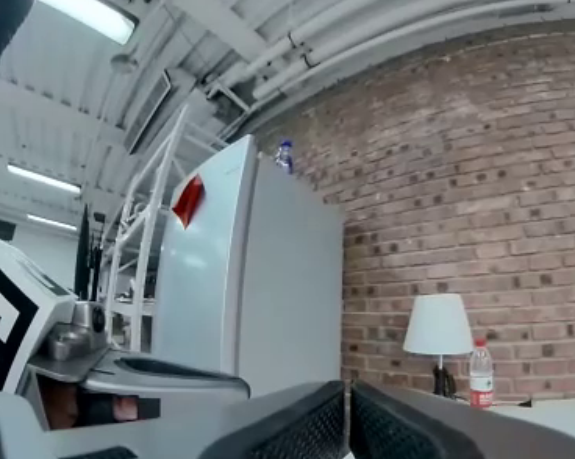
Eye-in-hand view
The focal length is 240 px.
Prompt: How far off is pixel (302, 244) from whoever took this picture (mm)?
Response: It's 758 mm away.

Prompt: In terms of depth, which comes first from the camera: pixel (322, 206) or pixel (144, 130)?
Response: That's pixel (322, 206).

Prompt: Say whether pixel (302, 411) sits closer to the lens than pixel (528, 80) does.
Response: yes

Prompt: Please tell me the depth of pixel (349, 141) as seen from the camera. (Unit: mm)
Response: Maybe 1207 mm.

